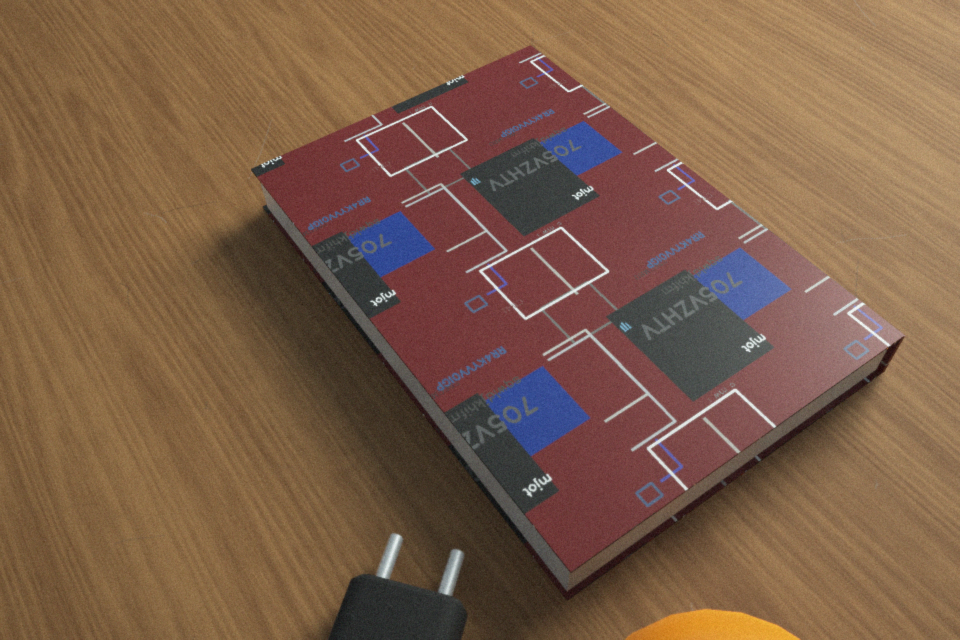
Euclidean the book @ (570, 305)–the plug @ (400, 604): 113 mm
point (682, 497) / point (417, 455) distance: 85 mm
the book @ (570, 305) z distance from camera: 294 mm
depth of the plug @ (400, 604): 238 mm
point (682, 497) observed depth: 260 mm
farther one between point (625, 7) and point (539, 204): point (625, 7)
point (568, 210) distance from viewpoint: 322 mm
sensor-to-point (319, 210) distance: 327 mm
